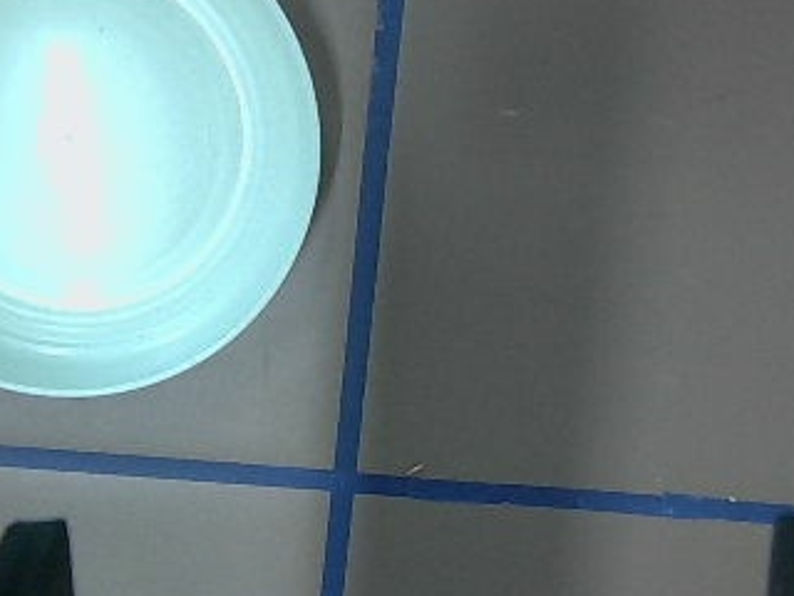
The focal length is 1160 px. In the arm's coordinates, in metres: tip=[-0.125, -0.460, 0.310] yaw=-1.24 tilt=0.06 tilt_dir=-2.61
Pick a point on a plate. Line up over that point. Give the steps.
Plate: at (53, 115)
Where the gripper would land: (372, 154)
Offset right in the image ≈ -0.123 m
Offset up in the image ≈ 0.019 m
Image right, in the arm's axes = (cos(yaw), sin(yaw)) = (cos(-1.24), sin(-1.24)) = (0.325, -0.946)
Image up, in the arm's axes = (-sin(yaw), cos(yaw)) = (0.946, 0.325)
Move = offset right × image right + offset up × image up = -0.123 × (0.325, -0.946) + 0.019 × (0.946, 0.325) = (-0.022, 0.123) m
Target = tip + move = (-0.125, -0.460) + (-0.022, 0.123) = (-0.147, -0.337) m
Distance to move = √((-0.022)² + 0.123²) = 0.125 m
Lined up before moving (within 0.02 m)? 0.125 ≥ 0.02, so no
